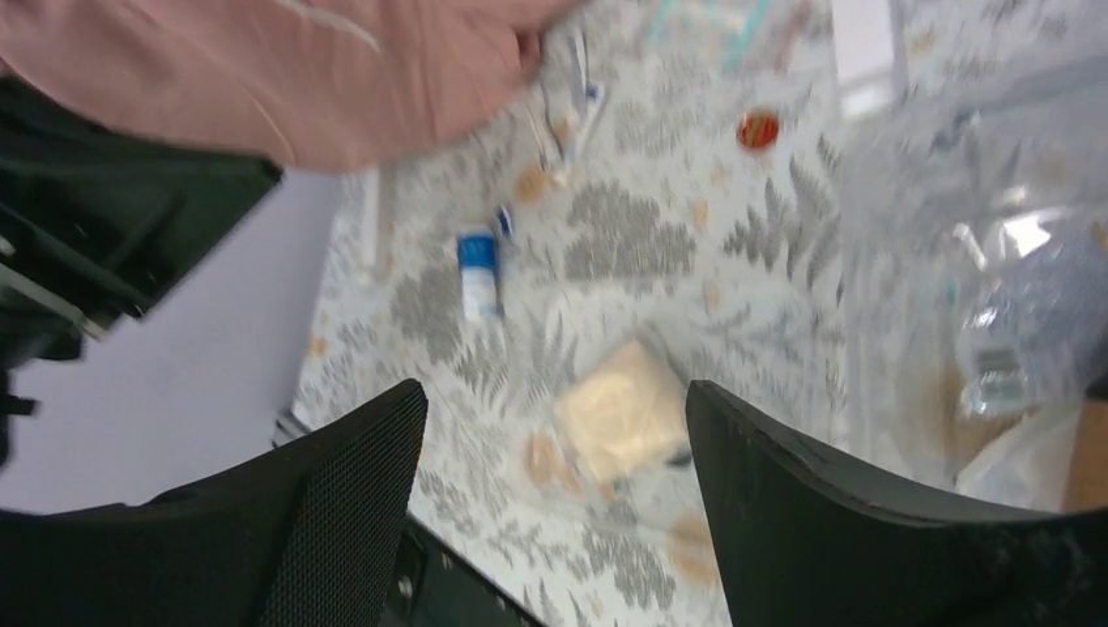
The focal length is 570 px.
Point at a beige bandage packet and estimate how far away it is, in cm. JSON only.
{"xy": [621, 410], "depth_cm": 36.4}
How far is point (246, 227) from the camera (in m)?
0.719
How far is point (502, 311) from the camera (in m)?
0.508
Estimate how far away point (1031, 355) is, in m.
0.256
